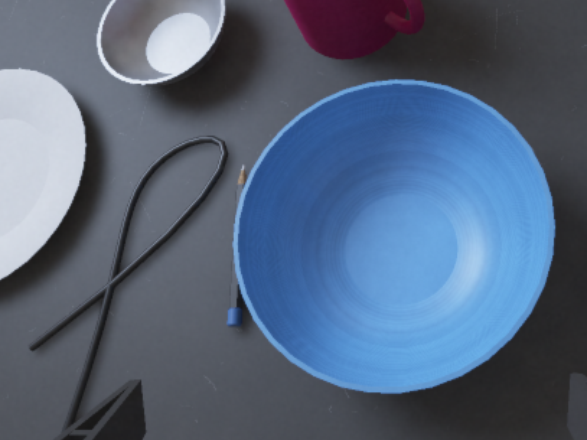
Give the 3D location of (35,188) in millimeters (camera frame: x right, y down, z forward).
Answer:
(-215, -27, 529)

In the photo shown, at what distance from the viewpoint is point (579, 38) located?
0.417 m

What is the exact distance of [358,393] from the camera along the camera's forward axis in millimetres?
396

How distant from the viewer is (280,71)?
1.611ft

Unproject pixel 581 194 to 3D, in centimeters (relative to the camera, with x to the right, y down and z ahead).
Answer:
(19.1, -1.7, 38.6)

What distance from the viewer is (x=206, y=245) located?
46.4cm

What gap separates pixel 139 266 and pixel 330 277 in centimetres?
15.5

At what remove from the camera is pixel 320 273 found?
1.373 feet

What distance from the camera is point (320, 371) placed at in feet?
1.136

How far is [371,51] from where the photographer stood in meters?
0.466

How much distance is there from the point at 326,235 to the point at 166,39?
240 mm

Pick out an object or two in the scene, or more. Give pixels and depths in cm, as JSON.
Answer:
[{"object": "bowl", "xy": [394, 235], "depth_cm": 41.5}, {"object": "pencil", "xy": [234, 290], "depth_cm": 43.6}]

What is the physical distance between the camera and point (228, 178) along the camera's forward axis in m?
0.476
